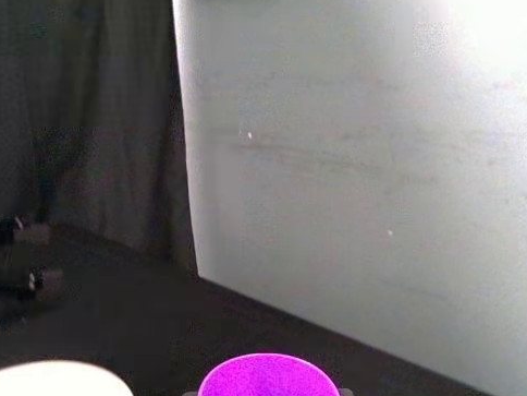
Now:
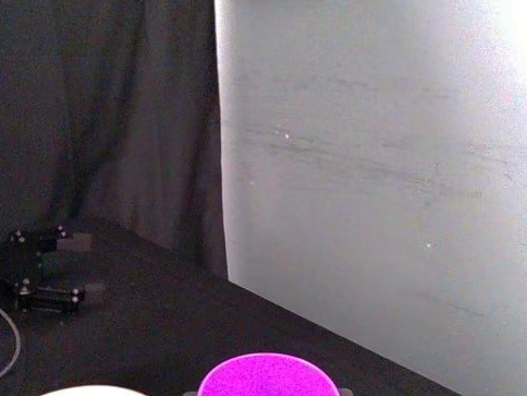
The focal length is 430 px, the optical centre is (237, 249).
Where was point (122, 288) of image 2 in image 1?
[89, 285]
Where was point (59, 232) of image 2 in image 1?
[16, 225]
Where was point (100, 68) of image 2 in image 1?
[62, 71]
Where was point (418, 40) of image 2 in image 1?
[369, 36]
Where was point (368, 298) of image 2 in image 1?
[336, 289]
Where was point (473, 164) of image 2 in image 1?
[426, 151]
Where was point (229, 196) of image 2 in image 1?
[197, 198]
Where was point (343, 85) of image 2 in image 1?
[301, 82]
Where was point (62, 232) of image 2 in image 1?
[19, 225]
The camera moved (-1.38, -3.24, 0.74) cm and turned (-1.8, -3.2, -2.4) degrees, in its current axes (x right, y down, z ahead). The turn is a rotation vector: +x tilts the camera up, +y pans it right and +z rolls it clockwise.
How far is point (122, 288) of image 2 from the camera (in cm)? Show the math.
Same point in image 1: (89, 285)
Lens distortion: small
Corrected for the turn = (89, 285) rotated by (1.8, 3.2, 2.4) degrees = (115, 265)
Disparity in y = 265 − 288 = -23 px
Pixels from centre = 265 − 249 = 16 px
Depth = (focal length × move down − pixels from centre × move ahead) ÷ disparity = (430 × (-3.24) − 16 × 0.74) ÷ (-23) = (-1393.2 − 11.84) ÷ (-23) = -1405.04 ÷ (-23) = 61.1 cm
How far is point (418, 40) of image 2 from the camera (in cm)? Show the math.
Same point in image 1: (369, 36)
Lens distortion: small
Corrected for the turn = (369, 36) rotated by (1.8, 3.2, 2.4) degrees = (408, 21)
Disparity in y = 21 − 40 = -19 px
Pixels from centre = 21 − 249 = -228 px
Depth = (focal length × move down − pixels from centre × move ahead) ÷ disparity = (430 × (-3.24) − (-228) × 0.74) ÷ (-19) = (-1393.2 − (-168.72)) ÷ (-19) = -1224.48 ÷ (-19) = 64.4 cm
